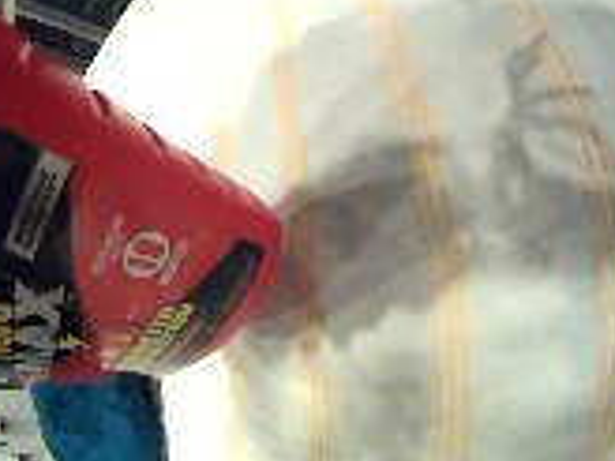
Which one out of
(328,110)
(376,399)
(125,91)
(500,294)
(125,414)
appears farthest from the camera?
(125,91)

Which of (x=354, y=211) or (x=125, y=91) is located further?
(x=125, y=91)

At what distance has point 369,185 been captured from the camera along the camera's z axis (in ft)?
0.420

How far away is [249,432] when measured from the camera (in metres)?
0.149

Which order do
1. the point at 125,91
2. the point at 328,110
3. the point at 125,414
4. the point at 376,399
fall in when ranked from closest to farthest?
the point at 376,399
the point at 328,110
the point at 125,414
the point at 125,91

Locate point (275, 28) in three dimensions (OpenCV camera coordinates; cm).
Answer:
(-2.1, -14.7, 17.5)

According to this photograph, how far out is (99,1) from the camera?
1.824 meters

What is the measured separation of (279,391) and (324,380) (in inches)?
1.19

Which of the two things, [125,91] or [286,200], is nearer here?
[286,200]

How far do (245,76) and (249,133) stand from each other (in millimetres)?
49

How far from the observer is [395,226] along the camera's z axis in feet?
0.393

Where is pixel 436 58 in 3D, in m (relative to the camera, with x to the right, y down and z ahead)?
(0.063, -0.081, 0.114)

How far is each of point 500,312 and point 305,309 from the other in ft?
0.286

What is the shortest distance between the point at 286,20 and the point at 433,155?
147mm

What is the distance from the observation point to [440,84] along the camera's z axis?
0.369 ft

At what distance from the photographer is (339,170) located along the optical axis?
0.137 metres

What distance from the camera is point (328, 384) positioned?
0.128 metres

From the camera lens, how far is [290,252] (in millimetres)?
148

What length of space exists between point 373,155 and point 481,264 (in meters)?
0.067

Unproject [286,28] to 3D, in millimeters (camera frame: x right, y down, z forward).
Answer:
(-13, -142, 169)

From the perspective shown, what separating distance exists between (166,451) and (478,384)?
26.7 cm

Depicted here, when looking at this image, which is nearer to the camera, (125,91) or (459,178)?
(459,178)

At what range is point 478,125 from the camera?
0.339 feet
